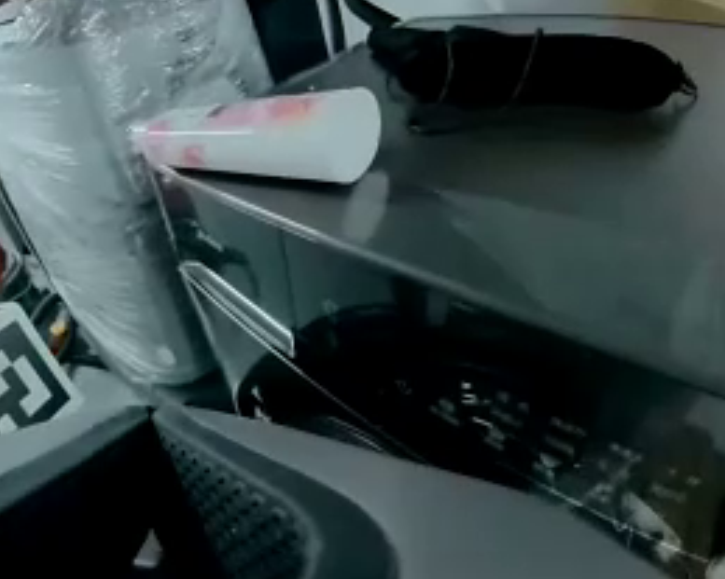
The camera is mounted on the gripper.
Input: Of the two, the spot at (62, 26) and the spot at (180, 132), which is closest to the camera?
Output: The spot at (180, 132).
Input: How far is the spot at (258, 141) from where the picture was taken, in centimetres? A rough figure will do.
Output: 25 centimetres.
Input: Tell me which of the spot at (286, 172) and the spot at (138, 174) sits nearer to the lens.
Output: The spot at (286, 172).
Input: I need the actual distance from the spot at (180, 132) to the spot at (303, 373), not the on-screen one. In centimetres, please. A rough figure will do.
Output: 21 centimetres.
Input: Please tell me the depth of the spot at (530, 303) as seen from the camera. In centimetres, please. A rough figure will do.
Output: 18 centimetres.
